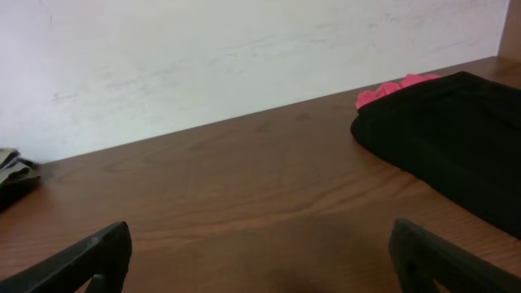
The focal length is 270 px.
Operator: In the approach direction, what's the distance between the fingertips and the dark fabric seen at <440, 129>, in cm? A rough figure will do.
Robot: 27 centimetres
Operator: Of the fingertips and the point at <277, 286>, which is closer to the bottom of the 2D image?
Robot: the point at <277, 286>
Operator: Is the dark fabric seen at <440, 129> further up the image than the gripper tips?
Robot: yes
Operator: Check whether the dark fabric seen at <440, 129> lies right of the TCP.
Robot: yes
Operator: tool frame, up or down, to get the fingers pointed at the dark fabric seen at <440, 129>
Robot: down
